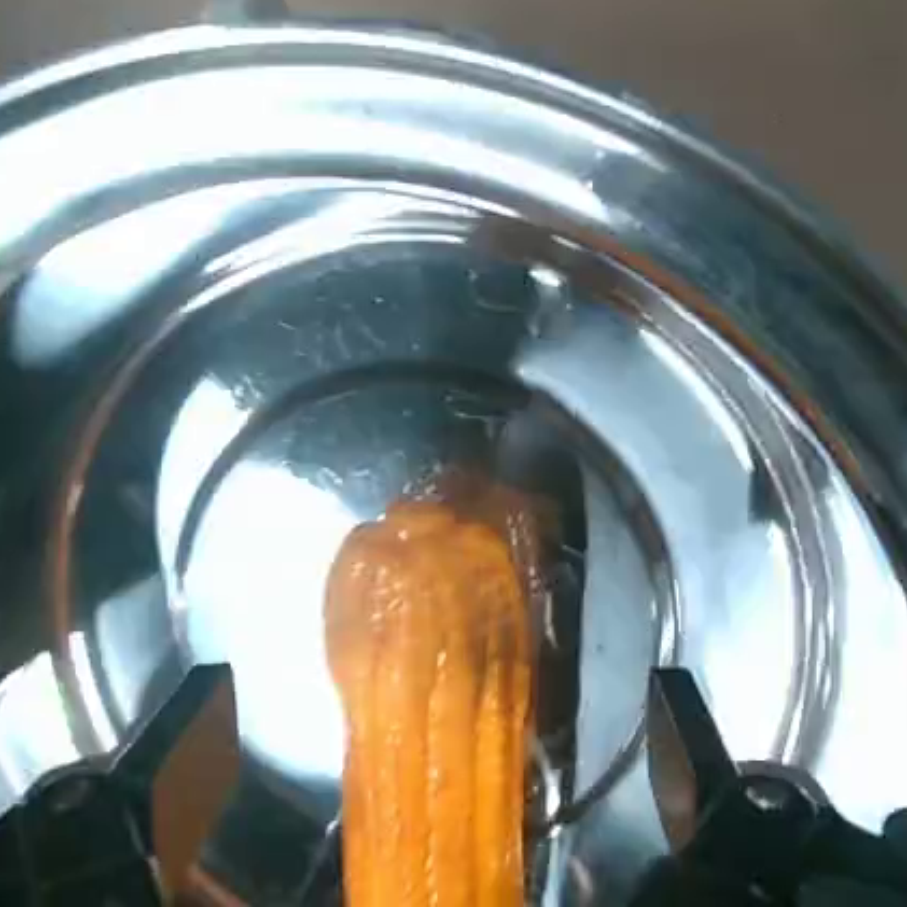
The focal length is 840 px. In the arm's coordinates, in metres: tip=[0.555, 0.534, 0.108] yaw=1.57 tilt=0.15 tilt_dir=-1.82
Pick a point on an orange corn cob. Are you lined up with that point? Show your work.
Orange corn cob: pixel (438, 649)
Going straight down, the gripper lands at: (460, 655)
Gap right in the image ≈ -0.004 m
Gap up in the image ≈ 0.001 m
Image right, in the arm's axes = (cos(yaw), sin(yaw)) = (cos(1.57), sin(1.57)) = (0.001, 1.000)
Image up, in the arm's axes = (-sin(yaw), cos(yaw)) = (-1.000, 0.001)
Move = gap right × image right + gap up × image up = -0.004 × (0.001, 1.000) + 0.001 × (-1.000, 0.001) = (-0.001, -0.004) m
Goal = tip + move = (0.555, 0.534) + (-0.001, -0.004) = (0.554, 0.530) m
Length of the move = √((-0.001)² + (-0.004)²) = 0.004 m
Lined up (within 0.02 m)? 0.004 < 0.02, so yes
